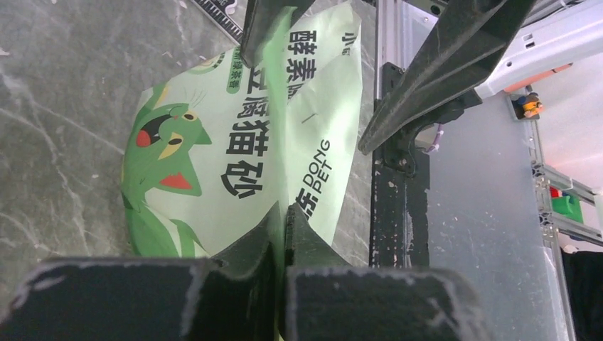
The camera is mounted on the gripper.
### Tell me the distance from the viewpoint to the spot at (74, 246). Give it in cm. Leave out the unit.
27.5

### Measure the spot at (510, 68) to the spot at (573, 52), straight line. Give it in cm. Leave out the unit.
5.8

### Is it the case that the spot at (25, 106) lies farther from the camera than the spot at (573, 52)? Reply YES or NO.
NO

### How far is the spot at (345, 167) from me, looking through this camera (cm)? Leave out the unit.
18.6

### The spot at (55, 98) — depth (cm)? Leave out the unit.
29.6

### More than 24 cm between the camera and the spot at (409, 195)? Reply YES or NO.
YES

